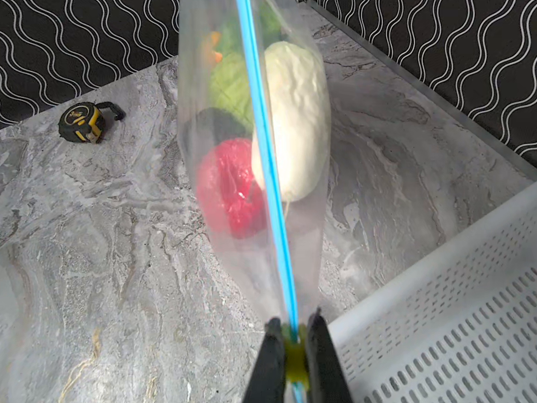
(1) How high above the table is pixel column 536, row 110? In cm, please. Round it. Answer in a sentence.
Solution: It's 5 centimetres up.
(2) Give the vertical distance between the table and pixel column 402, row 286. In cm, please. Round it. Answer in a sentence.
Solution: It's 10 centimetres up.
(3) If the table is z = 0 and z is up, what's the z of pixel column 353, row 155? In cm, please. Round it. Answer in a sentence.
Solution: Its height is 0 centimetres.
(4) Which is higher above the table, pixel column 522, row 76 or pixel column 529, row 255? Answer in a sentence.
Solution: It's pixel column 522, row 76.
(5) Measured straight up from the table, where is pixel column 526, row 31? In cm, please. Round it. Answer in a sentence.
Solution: It's 12 centimetres up.
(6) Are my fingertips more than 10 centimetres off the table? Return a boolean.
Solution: True
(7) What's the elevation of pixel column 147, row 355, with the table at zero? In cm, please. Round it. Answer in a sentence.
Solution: It's 0 centimetres up.
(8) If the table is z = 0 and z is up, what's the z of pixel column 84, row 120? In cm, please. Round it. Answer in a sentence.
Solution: It's 3 centimetres up.
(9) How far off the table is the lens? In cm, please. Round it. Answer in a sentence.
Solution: The camera is at 36 centimetres.
